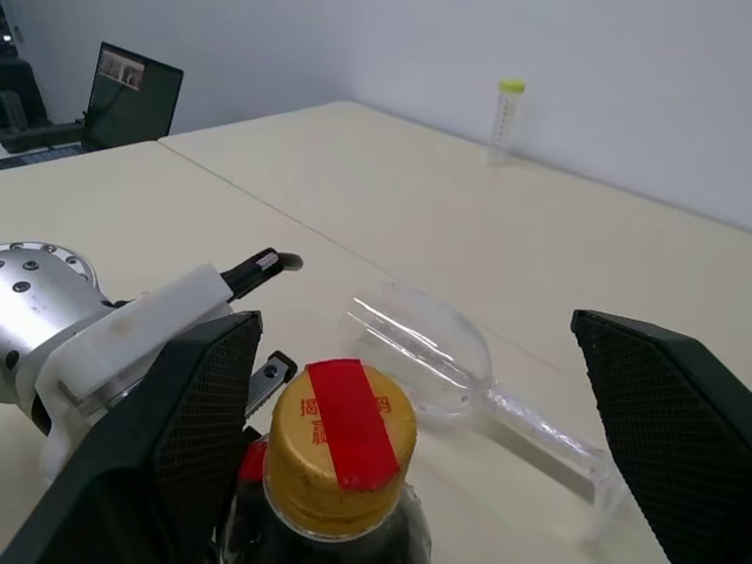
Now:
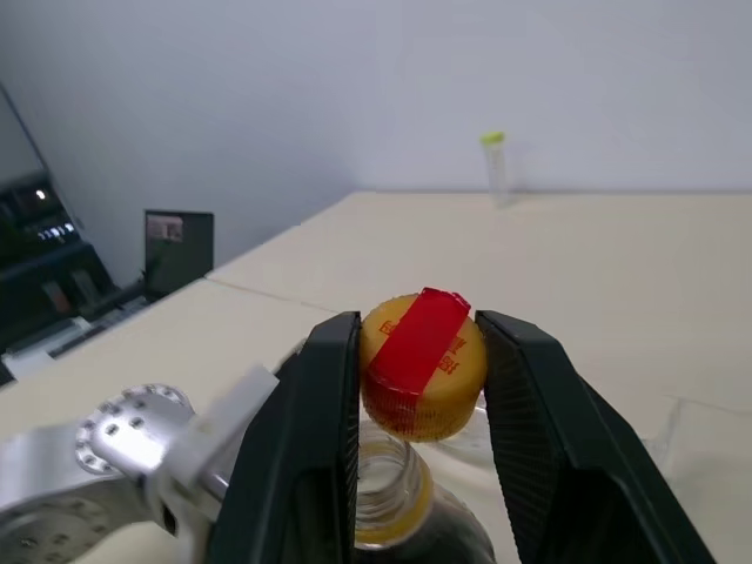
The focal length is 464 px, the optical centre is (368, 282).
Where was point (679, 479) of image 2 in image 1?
[607, 492]
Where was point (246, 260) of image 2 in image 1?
[208, 135]
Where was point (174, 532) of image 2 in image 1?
[46, 430]
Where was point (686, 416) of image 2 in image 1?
hidden
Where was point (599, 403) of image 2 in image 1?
on the gripper
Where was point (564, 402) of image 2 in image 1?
on the gripper
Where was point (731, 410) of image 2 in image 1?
hidden
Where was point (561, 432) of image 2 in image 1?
on the gripper
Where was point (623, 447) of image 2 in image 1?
on the gripper
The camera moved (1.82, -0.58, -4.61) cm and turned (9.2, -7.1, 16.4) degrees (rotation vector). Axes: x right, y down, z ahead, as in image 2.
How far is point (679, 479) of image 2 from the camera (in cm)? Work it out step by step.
In image 1: (607, 492)
Lens distortion: small
With the camera's turn undone = (607, 492) rotated by (-9.2, 7.1, -16.4) degrees = (781, 511)
Parallax in x = 781 - 679 = 102 px
Pixels from centre = 781 - 368 = 413 px
Depth = (focal length * move right - pixels from centre * move ahead) / parallax = (464 * 1.82 - 413 * (-4.61)) / 102 = (844.48 - (-1903.93)) / 102 = 2748.41 / 102 = 26.9 cm
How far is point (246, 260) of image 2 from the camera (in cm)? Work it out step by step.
In image 1: (208, 135)
Lens distortion: small
With the camera's turn undone = (208, 135) rotated by (-9.2, 7.1, -16.4) degrees = (251, 256)
Parallax in x = 251 - 246 = 5 px, too small to triangulate
Estimated depth ~ 78.5 cm
